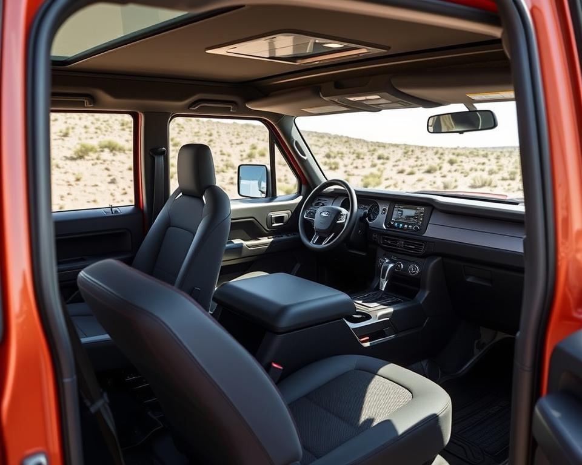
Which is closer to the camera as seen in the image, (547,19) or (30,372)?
(30,372)

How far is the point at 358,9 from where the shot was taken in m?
1.22

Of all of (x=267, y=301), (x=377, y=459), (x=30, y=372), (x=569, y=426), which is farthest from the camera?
(x=267, y=301)

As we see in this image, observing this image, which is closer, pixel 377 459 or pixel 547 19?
pixel 547 19

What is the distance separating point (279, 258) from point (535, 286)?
3.32 metres

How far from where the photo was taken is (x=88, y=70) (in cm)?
361

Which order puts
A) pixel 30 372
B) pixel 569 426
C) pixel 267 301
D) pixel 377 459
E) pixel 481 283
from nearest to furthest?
pixel 30 372 → pixel 569 426 → pixel 377 459 → pixel 267 301 → pixel 481 283

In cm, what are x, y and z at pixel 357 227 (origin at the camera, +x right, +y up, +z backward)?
(52, 4, -418)

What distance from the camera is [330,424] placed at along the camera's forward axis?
6.29ft

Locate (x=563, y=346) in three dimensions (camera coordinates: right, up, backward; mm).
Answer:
(643, -270, -1274)

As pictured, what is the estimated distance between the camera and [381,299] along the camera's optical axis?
376cm

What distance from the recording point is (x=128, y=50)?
122 inches

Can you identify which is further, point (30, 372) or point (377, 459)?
point (377, 459)

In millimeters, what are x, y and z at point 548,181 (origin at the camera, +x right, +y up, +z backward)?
(625, 123, -1312)

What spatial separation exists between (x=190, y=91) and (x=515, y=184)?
63.7ft

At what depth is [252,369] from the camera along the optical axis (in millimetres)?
1361

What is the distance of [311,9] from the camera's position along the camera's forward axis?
2.26 m

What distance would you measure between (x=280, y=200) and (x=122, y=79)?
5.36ft

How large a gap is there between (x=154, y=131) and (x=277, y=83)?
1.01m

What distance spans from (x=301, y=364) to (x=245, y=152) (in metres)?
21.6

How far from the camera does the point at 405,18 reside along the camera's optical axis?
128cm

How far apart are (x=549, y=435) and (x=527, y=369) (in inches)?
6.9

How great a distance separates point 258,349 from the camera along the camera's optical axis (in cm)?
256
